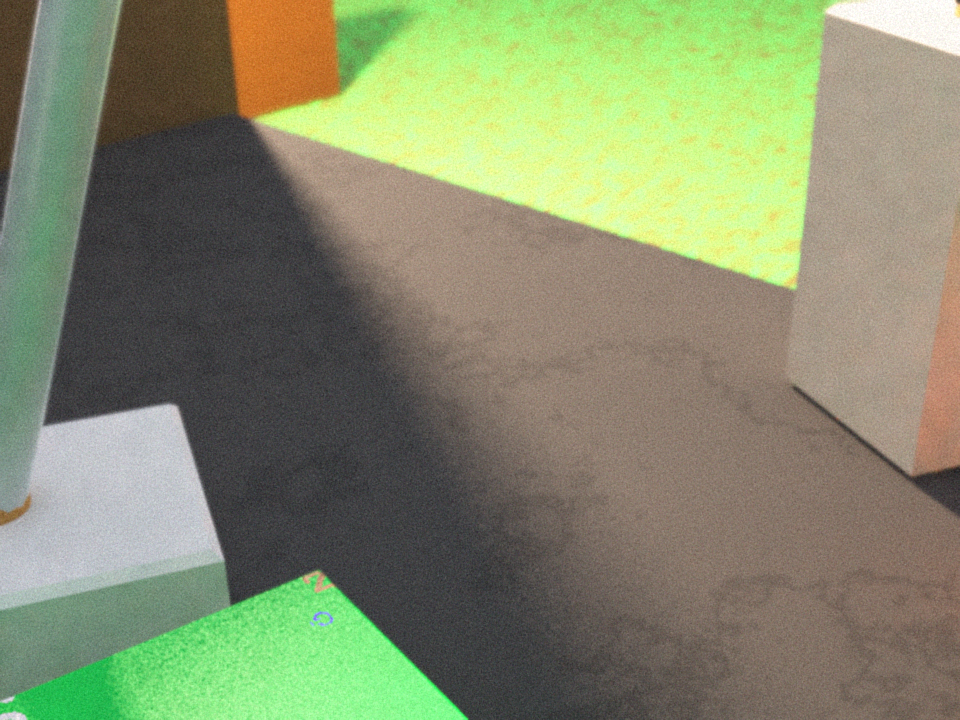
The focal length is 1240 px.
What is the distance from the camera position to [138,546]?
24.5 centimetres

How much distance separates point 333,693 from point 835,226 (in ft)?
0.64

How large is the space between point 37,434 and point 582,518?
127 millimetres

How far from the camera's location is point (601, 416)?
0.34 m

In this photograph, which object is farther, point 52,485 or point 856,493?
point 856,493

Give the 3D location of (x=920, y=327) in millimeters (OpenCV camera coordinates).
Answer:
(106, -8, 297)

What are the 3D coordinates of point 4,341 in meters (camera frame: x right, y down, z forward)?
(-0.088, -0.003, 0.230)

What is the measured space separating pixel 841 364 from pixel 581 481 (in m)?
0.08

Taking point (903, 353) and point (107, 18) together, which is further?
point (903, 353)

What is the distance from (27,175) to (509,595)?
0.13 m

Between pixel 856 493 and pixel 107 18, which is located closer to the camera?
pixel 107 18

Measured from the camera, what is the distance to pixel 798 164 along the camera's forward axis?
95.64 inches

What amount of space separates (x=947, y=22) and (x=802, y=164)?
2.23m

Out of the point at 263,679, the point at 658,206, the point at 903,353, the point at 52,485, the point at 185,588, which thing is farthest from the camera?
the point at 658,206

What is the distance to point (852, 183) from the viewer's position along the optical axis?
12.29 inches

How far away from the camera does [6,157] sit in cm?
55.9

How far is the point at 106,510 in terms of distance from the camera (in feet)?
0.84

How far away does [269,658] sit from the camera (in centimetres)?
19.7

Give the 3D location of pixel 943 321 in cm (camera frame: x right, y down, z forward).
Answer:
(10.9, -0.9, 29.1)

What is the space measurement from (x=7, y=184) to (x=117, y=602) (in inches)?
13.50

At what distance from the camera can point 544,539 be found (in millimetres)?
292

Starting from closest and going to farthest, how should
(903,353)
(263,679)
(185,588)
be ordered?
(263,679) → (185,588) → (903,353)

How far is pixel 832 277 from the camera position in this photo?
327 millimetres
